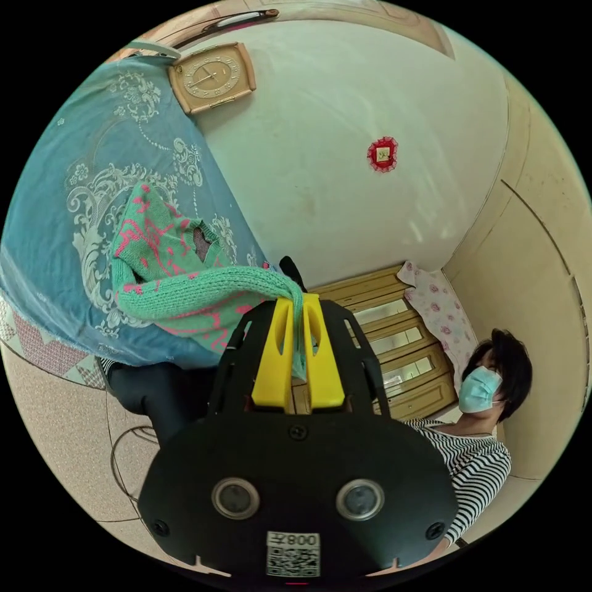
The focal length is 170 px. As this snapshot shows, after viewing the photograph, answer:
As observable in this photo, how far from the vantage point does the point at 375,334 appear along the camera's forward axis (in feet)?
6.34

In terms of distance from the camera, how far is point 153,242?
0.31 metres

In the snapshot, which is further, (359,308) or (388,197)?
(359,308)

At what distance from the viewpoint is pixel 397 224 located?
1560mm

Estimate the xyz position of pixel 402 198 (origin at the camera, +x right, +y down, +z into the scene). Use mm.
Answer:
(984, -952, 1280)

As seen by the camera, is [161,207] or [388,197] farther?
[388,197]

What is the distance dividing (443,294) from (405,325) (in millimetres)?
766

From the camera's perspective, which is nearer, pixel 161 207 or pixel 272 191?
pixel 161 207

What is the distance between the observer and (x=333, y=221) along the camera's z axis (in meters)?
1.46

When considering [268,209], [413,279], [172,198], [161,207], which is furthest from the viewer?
[413,279]

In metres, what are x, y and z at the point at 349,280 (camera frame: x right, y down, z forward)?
(0.706, -0.268, 2.283)

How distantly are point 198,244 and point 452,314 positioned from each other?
265.5cm

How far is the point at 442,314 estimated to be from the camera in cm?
172.8

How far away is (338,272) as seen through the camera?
218.5 cm

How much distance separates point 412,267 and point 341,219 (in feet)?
4.58

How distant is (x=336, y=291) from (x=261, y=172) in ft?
5.48

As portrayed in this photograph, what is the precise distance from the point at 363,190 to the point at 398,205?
0.46m

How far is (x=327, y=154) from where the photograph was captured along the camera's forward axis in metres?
0.92

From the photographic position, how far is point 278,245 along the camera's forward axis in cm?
160.1

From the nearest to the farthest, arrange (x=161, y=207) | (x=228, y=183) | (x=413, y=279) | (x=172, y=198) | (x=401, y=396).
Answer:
(x=161, y=207)
(x=172, y=198)
(x=228, y=183)
(x=401, y=396)
(x=413, y=279)

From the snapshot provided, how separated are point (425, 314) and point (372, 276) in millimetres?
864

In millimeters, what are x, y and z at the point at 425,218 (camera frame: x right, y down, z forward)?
(1444, -921, 1497)

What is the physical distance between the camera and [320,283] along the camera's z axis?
236.8 centimetres
